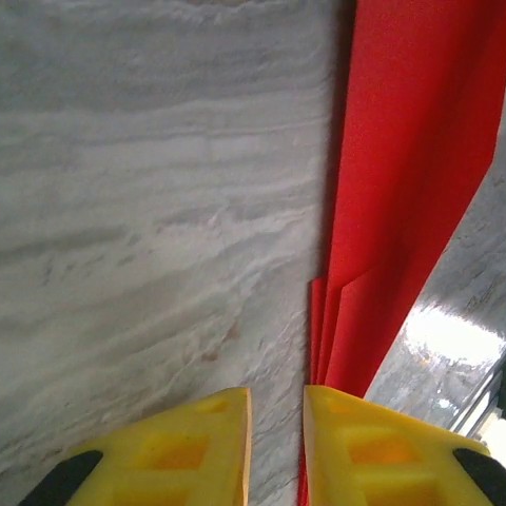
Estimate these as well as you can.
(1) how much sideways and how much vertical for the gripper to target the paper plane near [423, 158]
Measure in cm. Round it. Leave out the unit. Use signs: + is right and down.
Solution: (5, -4)
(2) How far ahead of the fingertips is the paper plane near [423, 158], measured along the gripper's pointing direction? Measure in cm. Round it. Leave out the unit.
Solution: 7
